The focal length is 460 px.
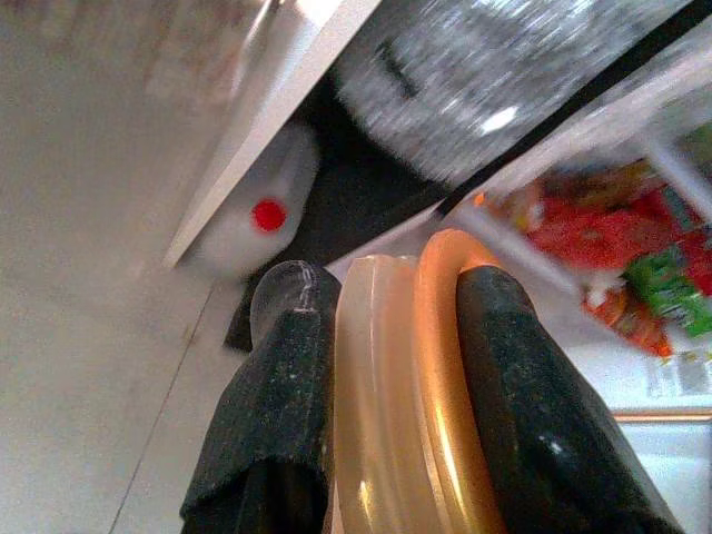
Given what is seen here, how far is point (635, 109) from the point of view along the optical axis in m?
0.273

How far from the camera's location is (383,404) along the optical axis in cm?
6.9

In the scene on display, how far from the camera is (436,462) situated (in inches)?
2.43

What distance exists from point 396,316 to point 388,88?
256 millimetres

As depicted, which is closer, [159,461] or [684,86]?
[684,86]

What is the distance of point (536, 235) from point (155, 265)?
0.609 m

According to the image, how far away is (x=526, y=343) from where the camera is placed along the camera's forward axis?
64 mm

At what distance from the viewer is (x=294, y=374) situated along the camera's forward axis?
0.207ft

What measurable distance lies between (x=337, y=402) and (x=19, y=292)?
0.743 m

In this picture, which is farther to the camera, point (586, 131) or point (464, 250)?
point (586, 131)

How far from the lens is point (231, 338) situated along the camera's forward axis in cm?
75.8

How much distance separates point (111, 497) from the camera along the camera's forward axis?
0.638 m

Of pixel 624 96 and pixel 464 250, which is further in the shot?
pixel 624 96

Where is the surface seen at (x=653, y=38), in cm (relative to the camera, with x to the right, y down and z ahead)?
(14.9, -11.6, 22.6)

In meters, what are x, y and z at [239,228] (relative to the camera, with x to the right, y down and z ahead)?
(-0.160, -0.051, 0.602)

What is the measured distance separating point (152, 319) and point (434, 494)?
0.747 meters

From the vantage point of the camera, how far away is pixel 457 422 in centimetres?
6.4

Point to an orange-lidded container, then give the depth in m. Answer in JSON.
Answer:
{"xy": [416, 379], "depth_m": 0.069}
